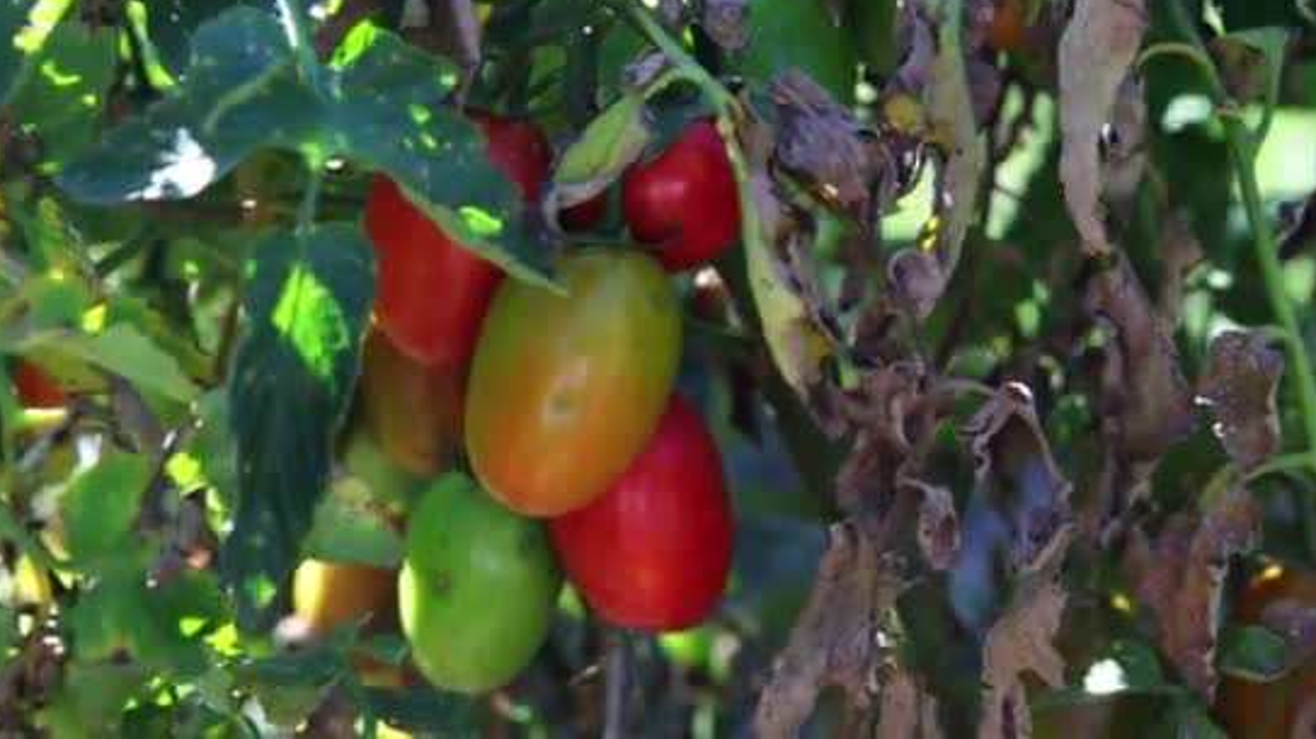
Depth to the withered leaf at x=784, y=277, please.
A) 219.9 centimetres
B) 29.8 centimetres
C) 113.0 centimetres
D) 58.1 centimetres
C)
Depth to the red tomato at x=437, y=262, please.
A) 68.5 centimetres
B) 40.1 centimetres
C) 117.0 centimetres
C)
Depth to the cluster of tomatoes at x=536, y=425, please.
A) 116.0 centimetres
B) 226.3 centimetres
A)
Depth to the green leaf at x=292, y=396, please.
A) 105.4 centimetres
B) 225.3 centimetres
A)
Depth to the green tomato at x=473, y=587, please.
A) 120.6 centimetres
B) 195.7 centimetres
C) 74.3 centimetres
A)
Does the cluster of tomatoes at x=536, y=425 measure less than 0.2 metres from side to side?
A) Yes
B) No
A)
